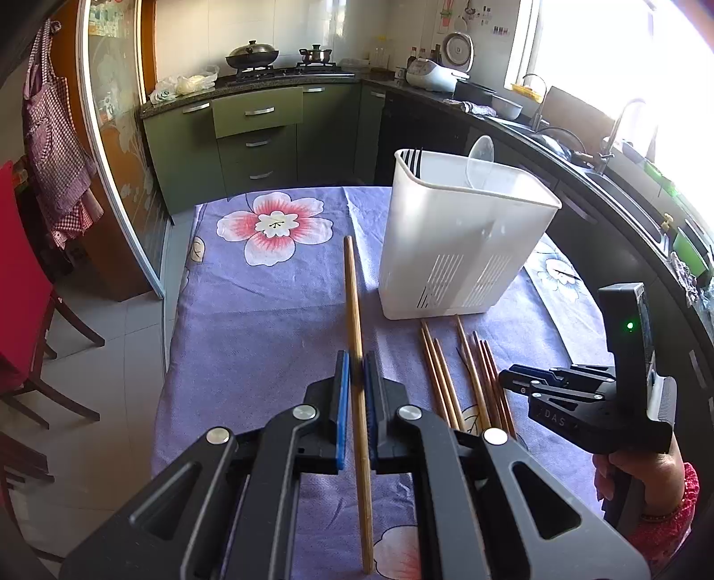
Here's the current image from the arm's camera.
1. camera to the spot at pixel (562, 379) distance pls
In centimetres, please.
roughly 18.9 centimetres
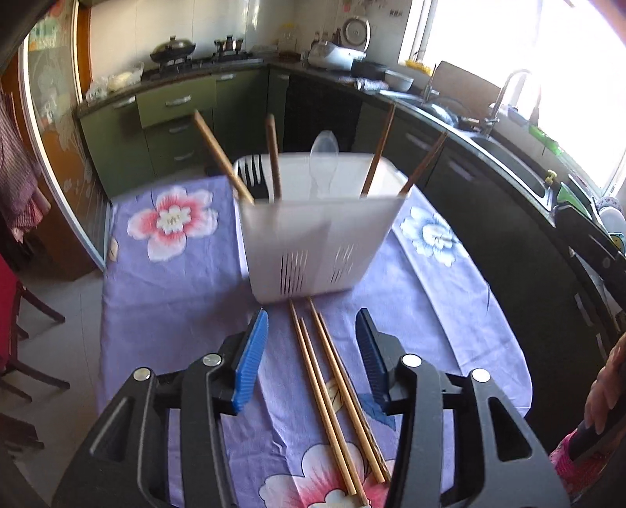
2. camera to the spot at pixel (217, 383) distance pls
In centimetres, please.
roughly 6.9 centimetres
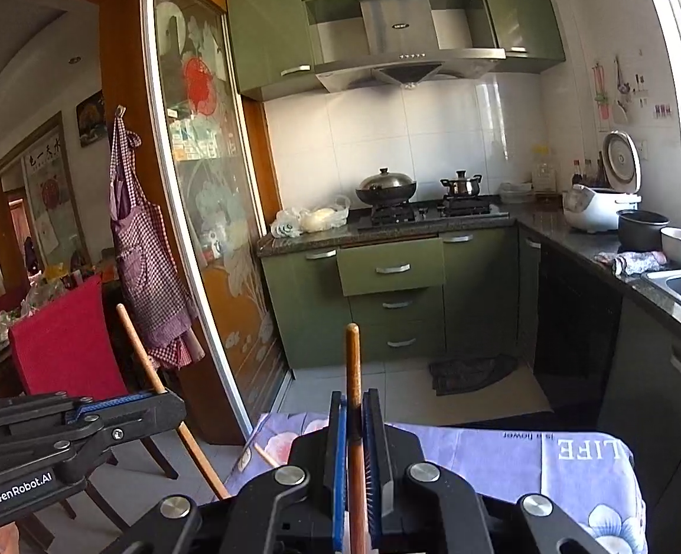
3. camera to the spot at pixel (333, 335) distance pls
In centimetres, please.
roughly 187.7 centimetres
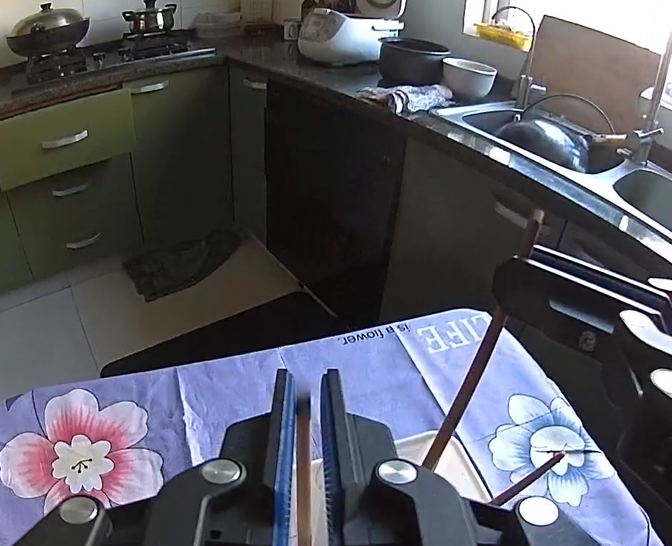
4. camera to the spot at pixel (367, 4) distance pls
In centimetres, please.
roughly 138.0 centimetres
